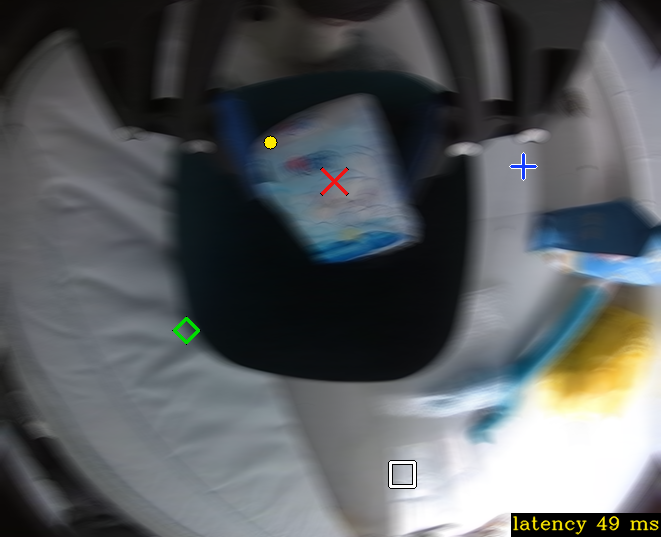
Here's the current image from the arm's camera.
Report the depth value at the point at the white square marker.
Depth: 56.6 cm.
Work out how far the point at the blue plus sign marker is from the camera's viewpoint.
Maybe 35.8 cm.
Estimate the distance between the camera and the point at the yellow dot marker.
About 9.5 cm from the camera.
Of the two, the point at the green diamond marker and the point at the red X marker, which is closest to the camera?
It's the point at the red X marker.
